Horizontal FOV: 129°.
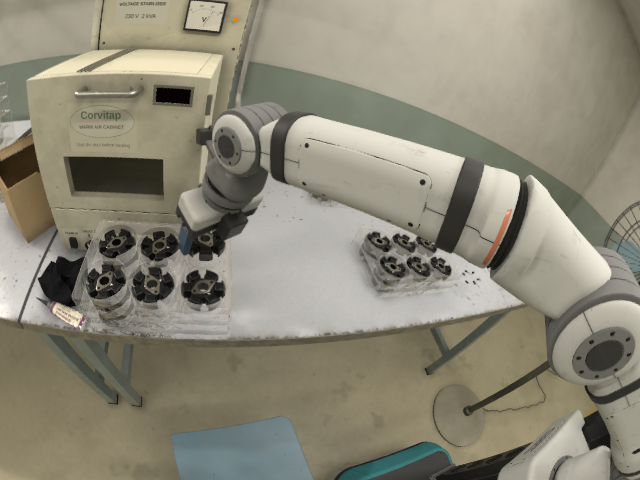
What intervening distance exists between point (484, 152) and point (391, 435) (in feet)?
5.43

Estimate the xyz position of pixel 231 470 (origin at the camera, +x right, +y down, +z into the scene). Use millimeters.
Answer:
(-211, 551, 502)

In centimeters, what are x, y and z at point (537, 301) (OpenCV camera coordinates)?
(15.8, 4.5, 16.2)

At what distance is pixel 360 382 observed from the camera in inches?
49.21

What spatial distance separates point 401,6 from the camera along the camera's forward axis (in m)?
0.86

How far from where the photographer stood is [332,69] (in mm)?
1022

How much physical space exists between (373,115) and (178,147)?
105.0 cm

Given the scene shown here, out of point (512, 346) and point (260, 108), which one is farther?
point (512, 346)

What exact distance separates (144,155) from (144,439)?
1.06 meters

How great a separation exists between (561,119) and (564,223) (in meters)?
2.22

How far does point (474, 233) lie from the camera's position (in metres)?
0.17

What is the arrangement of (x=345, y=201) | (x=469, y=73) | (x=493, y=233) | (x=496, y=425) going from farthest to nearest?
(x=496, y=425) → (x=469, y=73) → (x=345, y=201) → (x=493, y=233)

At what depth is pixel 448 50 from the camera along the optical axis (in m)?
1.02

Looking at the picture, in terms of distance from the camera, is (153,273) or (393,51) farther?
(393,51)

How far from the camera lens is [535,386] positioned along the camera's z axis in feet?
4.81

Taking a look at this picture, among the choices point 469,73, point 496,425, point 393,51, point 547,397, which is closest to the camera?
point 393,51

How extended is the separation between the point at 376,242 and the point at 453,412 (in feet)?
3.86

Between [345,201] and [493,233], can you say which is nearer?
[493,233]

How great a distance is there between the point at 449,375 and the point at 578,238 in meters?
1.59

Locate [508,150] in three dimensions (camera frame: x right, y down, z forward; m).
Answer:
(1.244, -0.591, 1.534)

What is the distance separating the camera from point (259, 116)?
24.7cm

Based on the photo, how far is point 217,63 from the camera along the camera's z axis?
0.40 meters

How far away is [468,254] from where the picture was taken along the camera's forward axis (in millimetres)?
183
